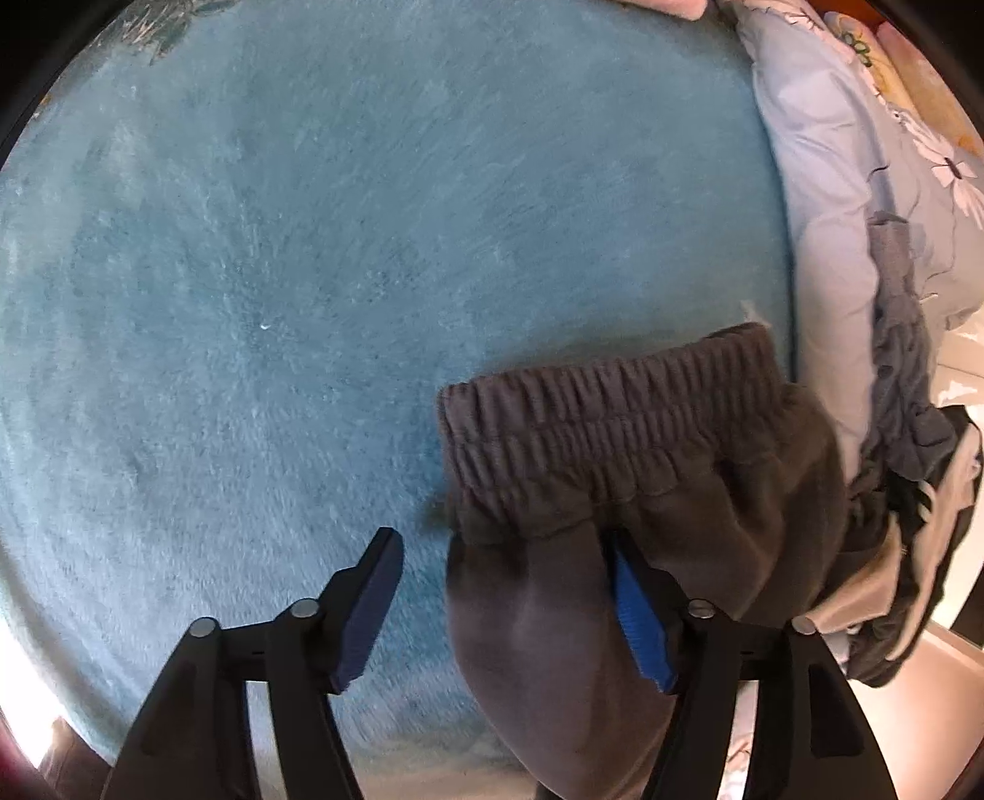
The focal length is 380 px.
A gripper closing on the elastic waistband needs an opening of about 1 inch.
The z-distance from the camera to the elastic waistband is 4 inches.
